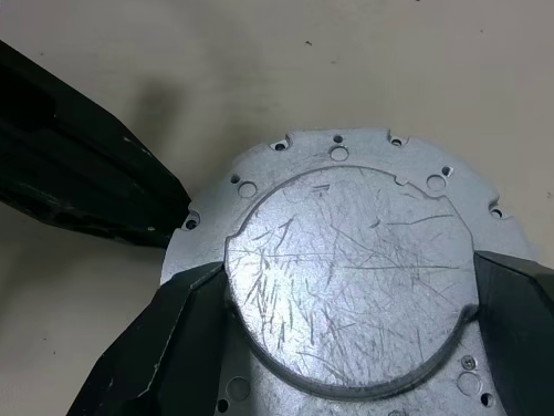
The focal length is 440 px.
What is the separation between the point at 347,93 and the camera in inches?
6.59

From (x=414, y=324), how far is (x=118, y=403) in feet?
0.197

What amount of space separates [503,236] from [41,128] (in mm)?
112

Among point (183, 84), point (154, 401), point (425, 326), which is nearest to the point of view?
point (154, 401)

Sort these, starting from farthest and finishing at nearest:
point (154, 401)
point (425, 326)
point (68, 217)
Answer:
1. point (68, 217)
2. point (425, 326)
3. point (154, 401)

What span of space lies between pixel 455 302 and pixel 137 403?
67 mm

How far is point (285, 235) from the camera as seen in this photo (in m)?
0.103

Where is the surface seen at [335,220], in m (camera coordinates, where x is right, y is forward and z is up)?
(0.014, 0.103, -0.003)

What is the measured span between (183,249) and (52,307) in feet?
0.193

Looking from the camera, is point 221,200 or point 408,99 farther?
point 408,99

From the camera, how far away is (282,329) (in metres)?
0.092

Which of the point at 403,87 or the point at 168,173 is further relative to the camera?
the point at 403,87

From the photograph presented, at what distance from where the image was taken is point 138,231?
4.77 inches

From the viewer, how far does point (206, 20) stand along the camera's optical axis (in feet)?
0.587

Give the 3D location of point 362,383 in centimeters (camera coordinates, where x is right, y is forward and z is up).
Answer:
(1.7, 8.6, -3.6)

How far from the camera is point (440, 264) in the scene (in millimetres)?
97

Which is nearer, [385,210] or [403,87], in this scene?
[385,210]

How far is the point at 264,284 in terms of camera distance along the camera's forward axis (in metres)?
0.098

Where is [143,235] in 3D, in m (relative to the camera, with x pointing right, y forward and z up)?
(-0.038, 0.124, -0.008)

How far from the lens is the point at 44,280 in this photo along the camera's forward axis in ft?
0.452

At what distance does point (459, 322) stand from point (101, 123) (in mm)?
98

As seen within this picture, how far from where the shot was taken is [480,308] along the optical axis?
0.303ft
